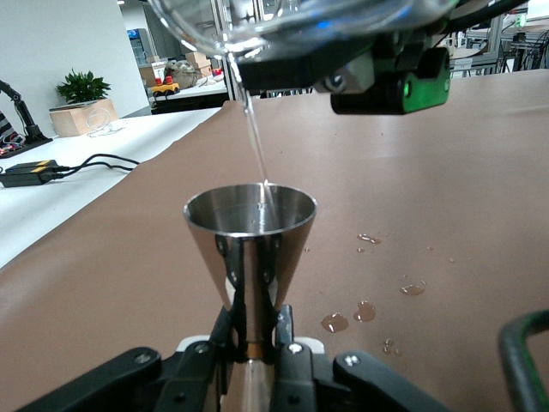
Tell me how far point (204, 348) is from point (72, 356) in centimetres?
23.2

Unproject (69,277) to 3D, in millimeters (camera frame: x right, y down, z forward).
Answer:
(-244, 80, 387)

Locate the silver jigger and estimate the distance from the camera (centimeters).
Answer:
[251,258], 10.5 centimeters

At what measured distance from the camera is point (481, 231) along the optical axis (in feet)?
1.183

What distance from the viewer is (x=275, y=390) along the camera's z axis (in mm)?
89

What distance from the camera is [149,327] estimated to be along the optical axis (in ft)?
0.980

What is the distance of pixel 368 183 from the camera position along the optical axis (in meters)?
0.507

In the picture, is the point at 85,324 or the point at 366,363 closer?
the point at 366,363

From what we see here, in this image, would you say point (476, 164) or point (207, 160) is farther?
point (207, 160)

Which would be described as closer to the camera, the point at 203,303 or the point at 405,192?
the point at 203,303

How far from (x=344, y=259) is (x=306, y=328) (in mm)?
98

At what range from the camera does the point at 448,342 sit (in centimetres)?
24.5

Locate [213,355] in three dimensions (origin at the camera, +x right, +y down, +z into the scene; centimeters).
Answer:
(-2.2, 5.1, 11.5)

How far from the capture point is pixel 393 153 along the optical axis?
0.605 metres

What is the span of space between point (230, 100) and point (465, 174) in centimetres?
105.6

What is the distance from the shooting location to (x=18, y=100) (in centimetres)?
114.7

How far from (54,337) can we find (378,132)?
0.670m

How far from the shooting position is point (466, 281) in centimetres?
29.7
